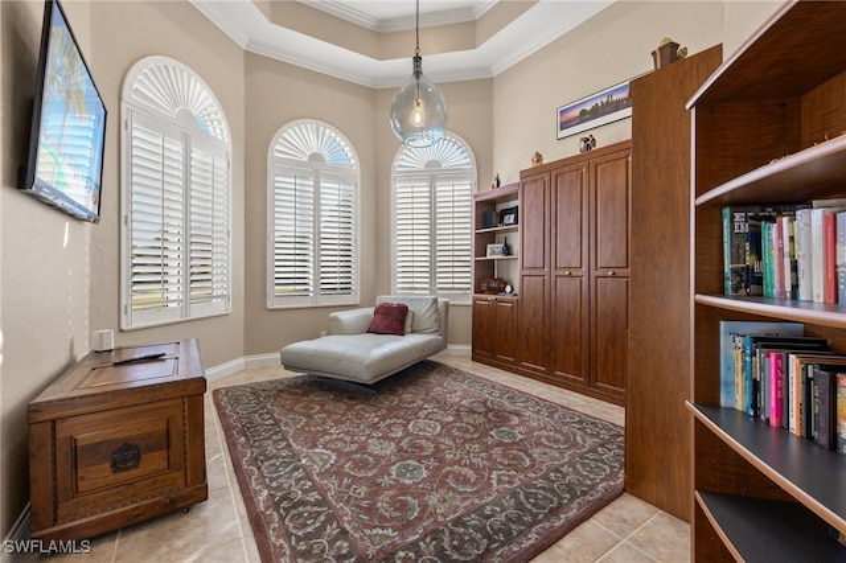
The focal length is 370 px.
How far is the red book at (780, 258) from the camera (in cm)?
111.6
